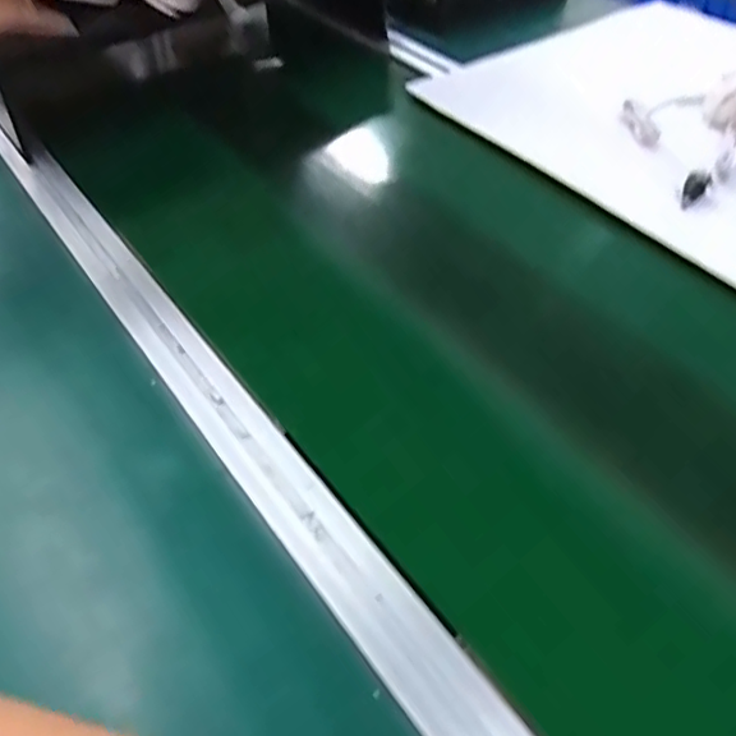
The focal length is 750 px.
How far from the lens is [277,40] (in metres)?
0.890

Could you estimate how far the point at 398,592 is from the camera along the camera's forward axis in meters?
0.410

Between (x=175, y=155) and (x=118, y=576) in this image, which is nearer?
(x=118, y=576)

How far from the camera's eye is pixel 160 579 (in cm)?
41.2

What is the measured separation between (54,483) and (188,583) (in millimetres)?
135

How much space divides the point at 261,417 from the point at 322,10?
591 mm

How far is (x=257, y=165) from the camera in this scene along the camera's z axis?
0.969 metres

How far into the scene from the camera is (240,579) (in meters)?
0.406

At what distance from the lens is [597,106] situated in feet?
2.542

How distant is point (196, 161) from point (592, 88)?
1.567 feet

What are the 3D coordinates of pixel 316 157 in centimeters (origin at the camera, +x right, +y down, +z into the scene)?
(-6.7, -27.0, 96.6)

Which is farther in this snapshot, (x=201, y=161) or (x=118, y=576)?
(x=201, y=161)

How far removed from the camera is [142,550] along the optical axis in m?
0.422

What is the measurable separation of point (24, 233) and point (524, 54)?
0.587 metres

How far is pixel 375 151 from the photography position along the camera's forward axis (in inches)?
38.59

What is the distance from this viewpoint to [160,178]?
0.928m

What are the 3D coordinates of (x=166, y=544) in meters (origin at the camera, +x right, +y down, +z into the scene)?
(-0.112, 0.099, 0.422)

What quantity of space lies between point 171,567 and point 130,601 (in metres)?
0.027

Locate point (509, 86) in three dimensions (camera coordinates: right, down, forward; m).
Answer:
(0.155, -0.310, 0.826)

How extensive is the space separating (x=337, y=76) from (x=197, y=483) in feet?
2.183

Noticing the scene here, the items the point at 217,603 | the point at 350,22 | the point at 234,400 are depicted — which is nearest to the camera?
the point at 217,603

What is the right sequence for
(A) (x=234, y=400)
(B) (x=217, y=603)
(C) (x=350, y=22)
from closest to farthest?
(B) (x=217, y=603) < (A) (x=234, y=400) < (C) (x=350, y=22)

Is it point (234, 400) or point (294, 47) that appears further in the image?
point (294, 47)
